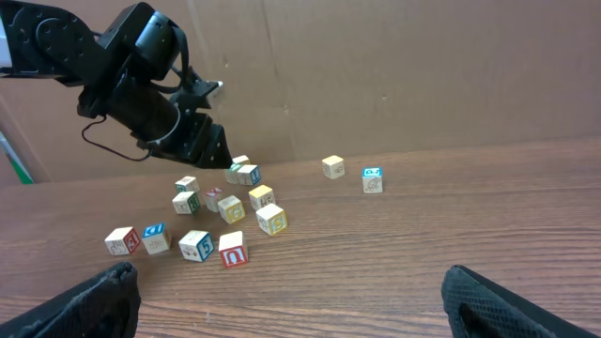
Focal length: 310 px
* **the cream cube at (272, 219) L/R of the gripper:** left
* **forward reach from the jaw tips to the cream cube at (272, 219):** 29 centimeters
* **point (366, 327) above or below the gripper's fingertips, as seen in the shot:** below
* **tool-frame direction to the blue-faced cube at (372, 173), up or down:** down
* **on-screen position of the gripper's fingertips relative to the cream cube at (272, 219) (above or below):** below
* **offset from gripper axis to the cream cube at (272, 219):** left by 4 centimeters, then down by 17 centimeters
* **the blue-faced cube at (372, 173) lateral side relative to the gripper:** right
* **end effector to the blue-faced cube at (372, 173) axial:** 36 centimeters
